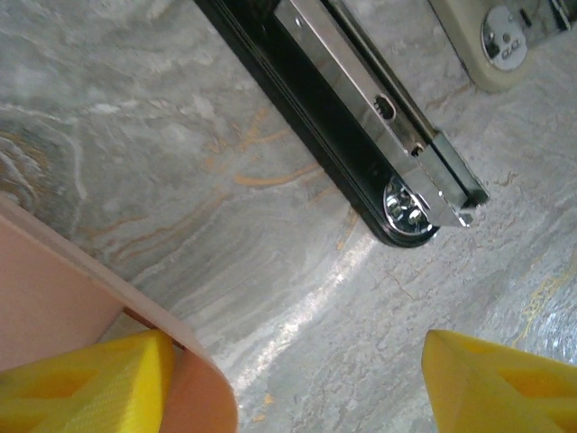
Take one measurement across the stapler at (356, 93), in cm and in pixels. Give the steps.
Actual size ≈ 4.0 cm
Edges: (300, 137), (390, 68)
Size in the image = √((390 - 300)² + (137 - 68)²) = 113 px
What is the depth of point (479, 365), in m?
0.069
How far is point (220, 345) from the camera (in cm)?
13.1
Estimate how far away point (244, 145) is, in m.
0.130
